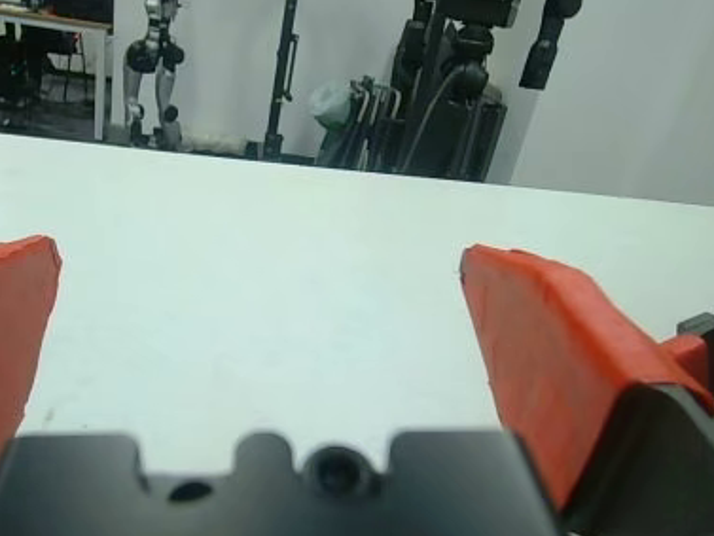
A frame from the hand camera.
Pixel x=271, y=364 and pixel x=449, y=273: distance?
A. 292 millimeters B. 201 millimeters C. 424 millimeters D. 139 millimeters
Answer: B.
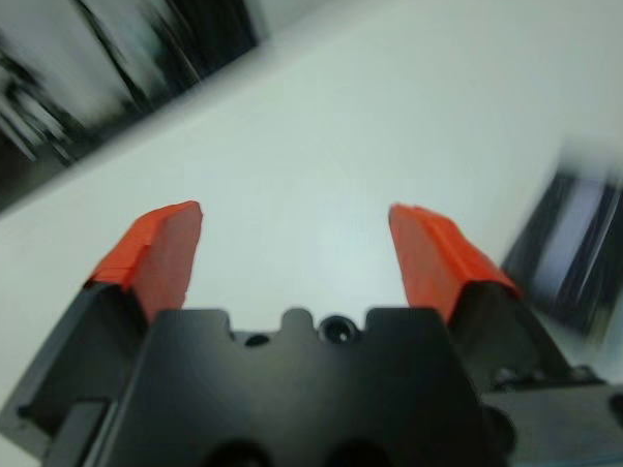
Pixel x=596, y=300 and pixel x=336, y=161: distance?
A. 389 millimeters B. 244 millimeters
Answer: B.
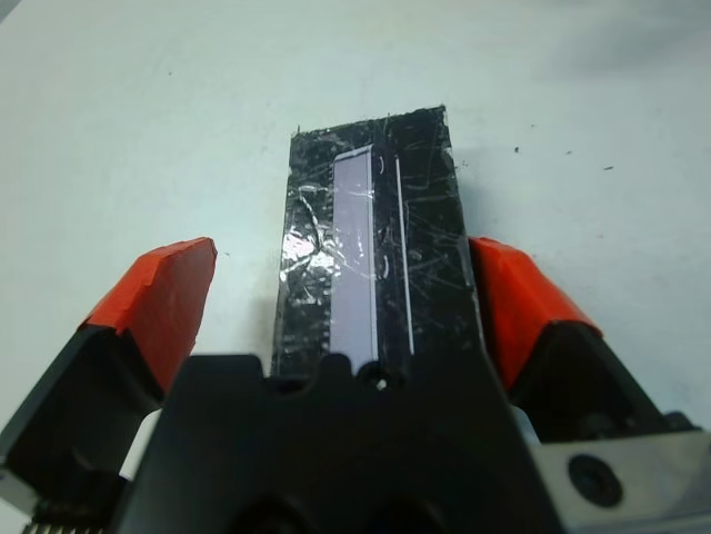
Pixel x=179, y=58 and pixel x=554, y=206: distance?
A. 244 millimeters B. 132 millimeters C. 72 millimeters
Answer: A.
